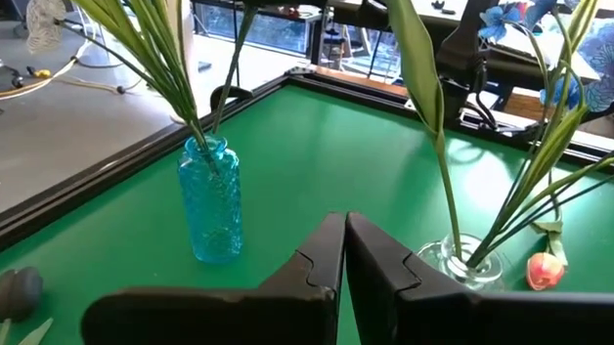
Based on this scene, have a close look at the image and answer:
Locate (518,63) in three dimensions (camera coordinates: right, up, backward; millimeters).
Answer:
(570, 295, -844)

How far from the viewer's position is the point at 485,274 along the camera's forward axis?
23.7 cm

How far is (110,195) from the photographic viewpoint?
0.402 m

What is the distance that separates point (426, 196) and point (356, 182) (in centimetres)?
10.4

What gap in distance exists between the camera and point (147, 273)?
1.041 ft

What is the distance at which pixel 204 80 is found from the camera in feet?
9.942

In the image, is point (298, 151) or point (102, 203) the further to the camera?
point (298, 151)

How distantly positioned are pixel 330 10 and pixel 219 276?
3.106ft

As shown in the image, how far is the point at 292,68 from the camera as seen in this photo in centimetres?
80.0

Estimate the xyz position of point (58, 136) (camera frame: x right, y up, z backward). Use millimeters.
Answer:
(-1655, 240, -2092)

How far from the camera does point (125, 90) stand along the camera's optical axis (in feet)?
9.002

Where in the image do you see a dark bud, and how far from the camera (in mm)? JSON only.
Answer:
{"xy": [16, 290], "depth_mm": 259}

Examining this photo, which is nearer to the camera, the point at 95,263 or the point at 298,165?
the point at 95,263

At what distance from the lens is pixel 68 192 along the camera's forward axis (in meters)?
0.380

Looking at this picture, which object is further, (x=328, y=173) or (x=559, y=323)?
(x=328, y=173)

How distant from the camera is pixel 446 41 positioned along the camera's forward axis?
558 millimetres

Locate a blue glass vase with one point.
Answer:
(212, 210)

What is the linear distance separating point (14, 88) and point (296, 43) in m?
2.530

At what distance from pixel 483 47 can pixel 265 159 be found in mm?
434
